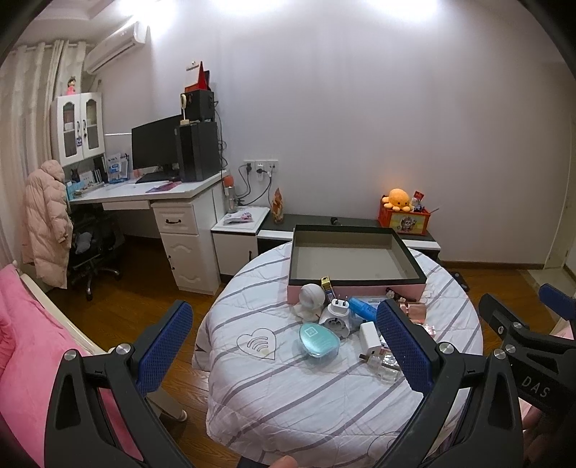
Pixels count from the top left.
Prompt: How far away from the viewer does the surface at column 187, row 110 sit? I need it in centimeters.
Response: 110.9cm

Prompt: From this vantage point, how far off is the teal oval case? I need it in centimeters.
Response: 30.5cm

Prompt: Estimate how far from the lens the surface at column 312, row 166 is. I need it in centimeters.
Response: 144.8cm

